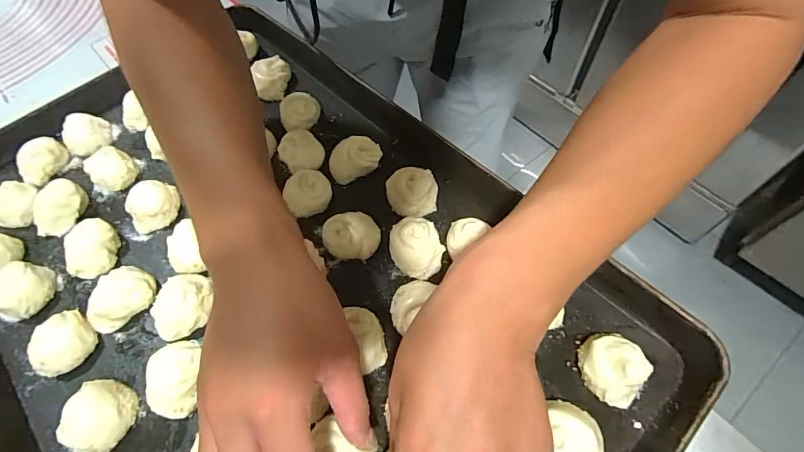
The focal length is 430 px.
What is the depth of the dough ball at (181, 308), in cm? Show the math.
Edges: (179, 274), (179, 340)
Actual span: about 5.2 cm
Span in the image = 340 - 274 = 66 px
Distance = focal length * actual span / span in the image = 430 * 5.2 / 66 = 33.9 cm
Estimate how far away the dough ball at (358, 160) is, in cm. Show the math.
Edges: (328, 169), (379, 145)
Actual span: about 5.3 cm
Span in the image = sqrt((379 - 328)^2 + (169 - 145)^2) = 56 px
Distance = focal length * actual span / span in the image = 430 * 5.3 / 56 = 40.7 cm
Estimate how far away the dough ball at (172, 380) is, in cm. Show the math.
Edges: (176, 342), (169, 419)
Actual span: about 5.6 cm
Span in the image = sqrt((176 - 169)^2 + (419 - 342)^2) = 77 px
Distance = focal length * actual span / span in the image = 430 * 5.6 / 77 = 31.3 cm
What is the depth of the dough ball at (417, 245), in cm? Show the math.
Edges: (416, 217), (416, 279)
Actual span: about 5.1 cm
Span in the image = 279 - 217 = 62 px
Distance = focal length * actual span / span in the image = 430 * 5.1 / 62 = 35.4 cm
